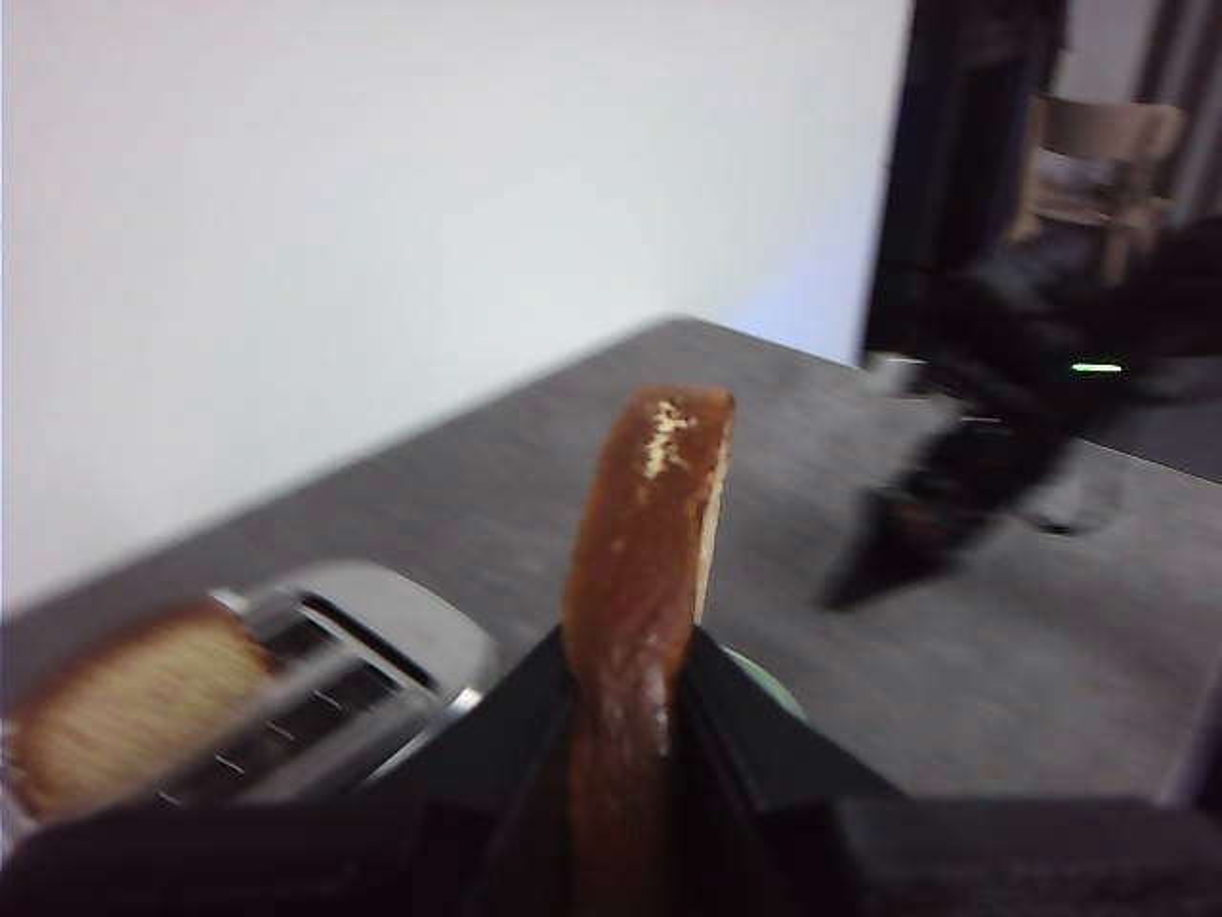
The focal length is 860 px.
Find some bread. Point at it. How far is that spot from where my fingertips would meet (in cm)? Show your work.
Where the fingertips would meet: at (631, 668), depth ~ 12.3 cm
Bread: at (646, 572), depth ~ 10.3 cm
Ahead = object depth - fingertip depth = 10.3 - 12.3 = -2.0 cm
Right of the fingertips ~ 0.2 cm
Down from the fingertips ~ -1.6 cm
Straight-line distance = sqrt(ahead**2 + right**2 + down**2) = sqrt((-2.0)**2 + 0.2**2 + (-1.6)**2) = 2.6 cm
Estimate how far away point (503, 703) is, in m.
0.098
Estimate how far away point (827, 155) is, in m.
1.443
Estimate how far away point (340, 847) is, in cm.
5.4
